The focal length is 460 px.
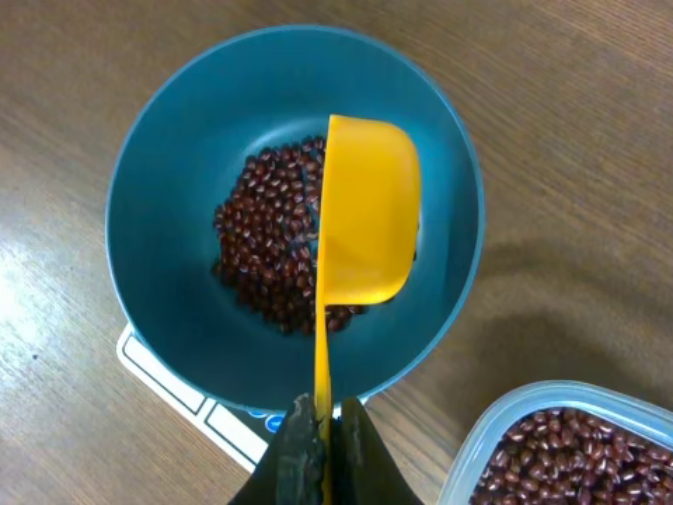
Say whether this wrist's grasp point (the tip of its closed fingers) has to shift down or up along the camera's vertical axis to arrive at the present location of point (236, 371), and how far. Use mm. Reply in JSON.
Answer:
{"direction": "down", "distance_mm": 21}

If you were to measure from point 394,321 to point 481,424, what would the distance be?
60 millimetres

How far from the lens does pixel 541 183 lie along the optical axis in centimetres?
27.4

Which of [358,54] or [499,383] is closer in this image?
[358,54]

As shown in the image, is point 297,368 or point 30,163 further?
point 30,163

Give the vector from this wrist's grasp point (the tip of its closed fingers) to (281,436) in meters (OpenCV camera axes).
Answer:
(-0.008, -0.005, -0.021)

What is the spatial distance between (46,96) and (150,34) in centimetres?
9.5

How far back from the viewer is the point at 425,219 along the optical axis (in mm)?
237

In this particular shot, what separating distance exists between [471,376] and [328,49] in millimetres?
197

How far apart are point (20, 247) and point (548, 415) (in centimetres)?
36.9

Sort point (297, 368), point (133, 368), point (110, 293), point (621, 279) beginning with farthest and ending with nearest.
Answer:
point (110, 293), point (133, 368), point (621, 279), point (297, 368)

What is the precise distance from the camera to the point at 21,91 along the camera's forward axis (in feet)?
1.15

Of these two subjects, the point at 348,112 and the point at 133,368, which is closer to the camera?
the point at 348,112

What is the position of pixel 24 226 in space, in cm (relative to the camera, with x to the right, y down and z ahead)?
(-23.5, -2.0, 33.9)

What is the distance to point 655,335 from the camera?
25.5cm

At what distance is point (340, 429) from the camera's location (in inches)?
3.09

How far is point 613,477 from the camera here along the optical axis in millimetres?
216

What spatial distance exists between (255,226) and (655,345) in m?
0.23

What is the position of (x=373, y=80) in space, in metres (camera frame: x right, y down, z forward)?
(0.017, -0.081, 0.213)

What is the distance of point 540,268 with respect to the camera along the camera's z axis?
270 millimetres

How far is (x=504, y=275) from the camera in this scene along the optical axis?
10.75 inches

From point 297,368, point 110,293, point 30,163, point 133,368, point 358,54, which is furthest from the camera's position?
point 30,163

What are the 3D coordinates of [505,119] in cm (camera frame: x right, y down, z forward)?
(10.5, -8.2, 28.1)

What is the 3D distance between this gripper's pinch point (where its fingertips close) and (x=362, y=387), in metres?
0.10

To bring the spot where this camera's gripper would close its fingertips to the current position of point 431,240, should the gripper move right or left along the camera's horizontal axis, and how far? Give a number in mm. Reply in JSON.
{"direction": "right", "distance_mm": 48}

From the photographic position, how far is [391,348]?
0.21 metres

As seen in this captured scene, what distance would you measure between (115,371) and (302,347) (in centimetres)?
15.7
